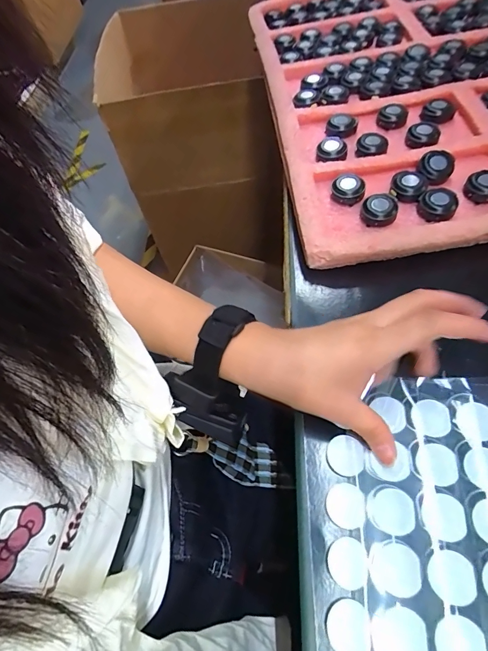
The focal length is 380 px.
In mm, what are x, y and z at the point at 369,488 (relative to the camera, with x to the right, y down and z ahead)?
(76, 99, 229)

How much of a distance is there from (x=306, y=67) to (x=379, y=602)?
1.688ft

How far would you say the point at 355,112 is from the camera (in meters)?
0.394

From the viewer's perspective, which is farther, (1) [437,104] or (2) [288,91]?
(2) [288,91]

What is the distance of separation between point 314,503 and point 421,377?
0.109m

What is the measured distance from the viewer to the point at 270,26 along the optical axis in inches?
21.08

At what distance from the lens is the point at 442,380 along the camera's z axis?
0.254 meters

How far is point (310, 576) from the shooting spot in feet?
0.696

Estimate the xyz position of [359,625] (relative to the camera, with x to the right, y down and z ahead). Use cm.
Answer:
(6.0, 15.6, 19.6)

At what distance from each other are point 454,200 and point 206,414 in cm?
25.9

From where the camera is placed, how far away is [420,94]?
0.382 meters

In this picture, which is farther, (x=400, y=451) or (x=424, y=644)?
(x=400, y=451)

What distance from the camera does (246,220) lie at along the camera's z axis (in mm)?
960

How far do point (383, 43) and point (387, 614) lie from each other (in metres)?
0.566

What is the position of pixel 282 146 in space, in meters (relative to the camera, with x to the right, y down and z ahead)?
(0.039, -0.181, 0.381)

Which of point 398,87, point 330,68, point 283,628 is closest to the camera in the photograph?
point 283,628

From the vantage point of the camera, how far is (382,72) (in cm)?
41.9

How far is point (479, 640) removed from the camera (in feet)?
0.617

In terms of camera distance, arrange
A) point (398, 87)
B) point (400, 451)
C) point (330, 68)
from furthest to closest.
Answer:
point (330, 68) > point (398, 87) > point (400, 451)

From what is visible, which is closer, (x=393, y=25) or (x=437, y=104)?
(x=437, y=104)

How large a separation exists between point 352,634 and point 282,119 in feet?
1.422

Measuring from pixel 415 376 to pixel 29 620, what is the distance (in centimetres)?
23.8

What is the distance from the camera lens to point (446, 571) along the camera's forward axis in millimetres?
204
